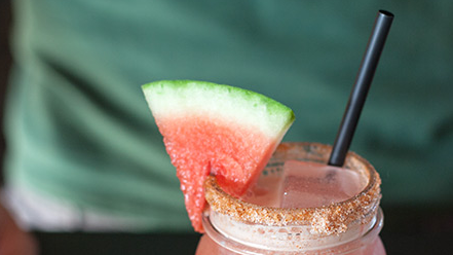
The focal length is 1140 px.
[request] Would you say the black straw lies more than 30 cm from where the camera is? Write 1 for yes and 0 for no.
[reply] 1
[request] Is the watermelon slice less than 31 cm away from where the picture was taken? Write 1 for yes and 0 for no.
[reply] 0
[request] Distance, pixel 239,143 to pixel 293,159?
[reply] It's about 4.6 cm.
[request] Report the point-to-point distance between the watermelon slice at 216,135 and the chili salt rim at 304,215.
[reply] Somewhere around 5.4 cm.
